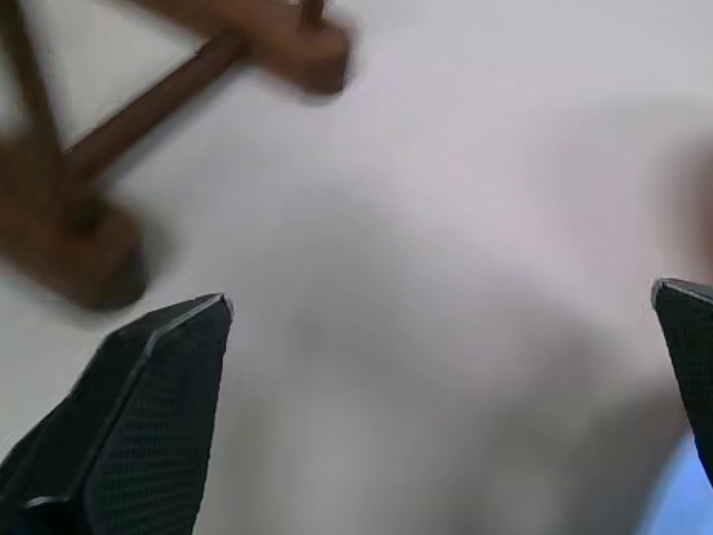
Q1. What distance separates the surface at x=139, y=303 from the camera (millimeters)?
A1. 149 mm

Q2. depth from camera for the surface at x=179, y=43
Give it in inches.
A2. 8.2 in

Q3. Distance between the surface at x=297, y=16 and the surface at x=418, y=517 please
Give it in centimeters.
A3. 15.6 cm

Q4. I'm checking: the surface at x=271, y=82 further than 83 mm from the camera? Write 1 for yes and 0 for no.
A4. 1

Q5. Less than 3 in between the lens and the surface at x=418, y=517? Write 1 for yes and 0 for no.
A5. 0

